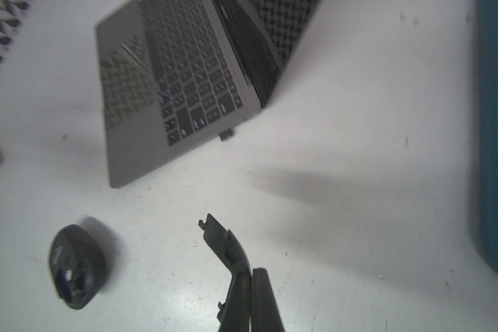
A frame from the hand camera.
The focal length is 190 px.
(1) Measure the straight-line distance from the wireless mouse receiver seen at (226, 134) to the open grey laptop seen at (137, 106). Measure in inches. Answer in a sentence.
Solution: The vector from the wireless mouse receiver to the open grey laptop has a length of 5.1 inches.
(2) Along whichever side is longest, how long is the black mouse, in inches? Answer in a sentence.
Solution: The physical length of the black mouse comes to roughly 3.0 inches.
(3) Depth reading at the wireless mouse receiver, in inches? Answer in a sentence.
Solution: From where the picture was taken, the wireless mouse receiver is about 8.1 inches away.
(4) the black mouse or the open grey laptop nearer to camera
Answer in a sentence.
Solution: Depth-wise, of the black mouse and the open grey laptop, the nearer is the black mouse.
